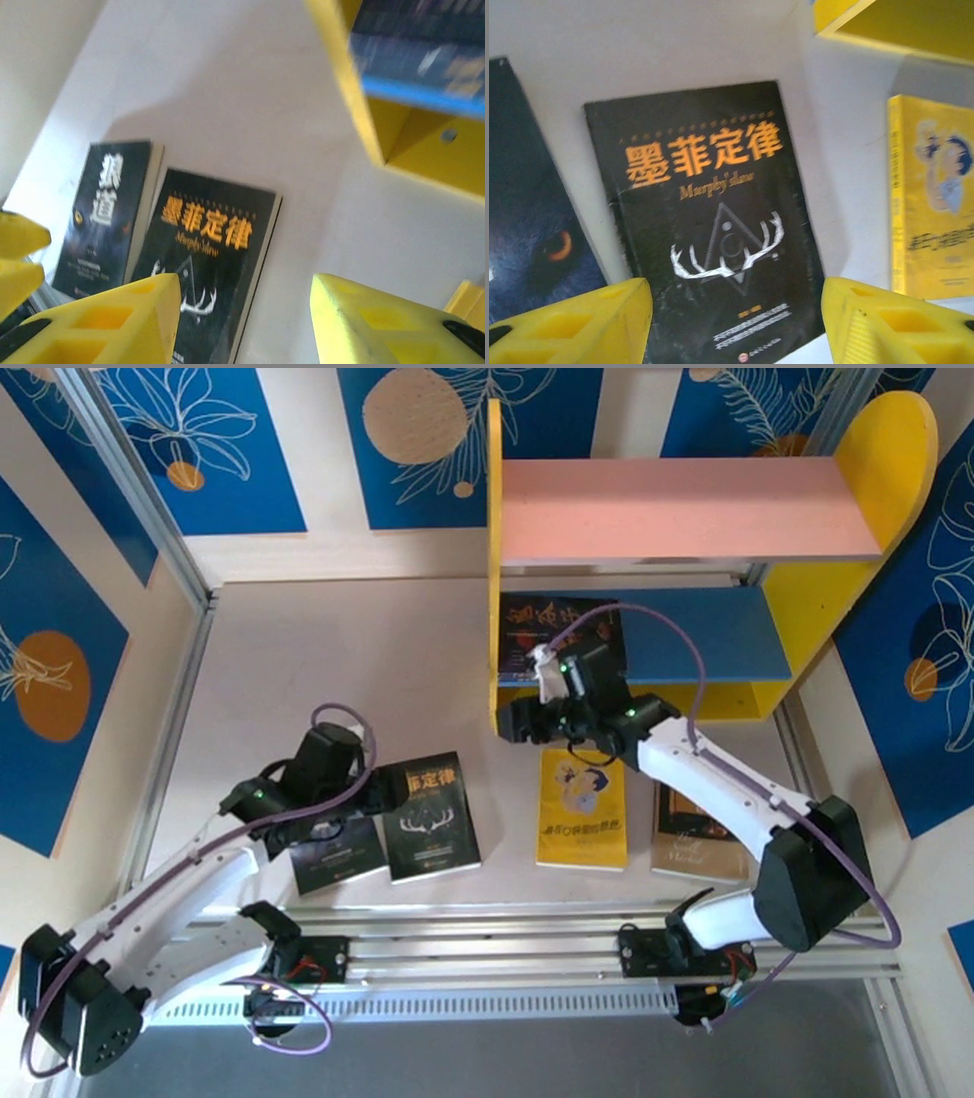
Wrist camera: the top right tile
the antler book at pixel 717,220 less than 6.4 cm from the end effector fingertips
No.
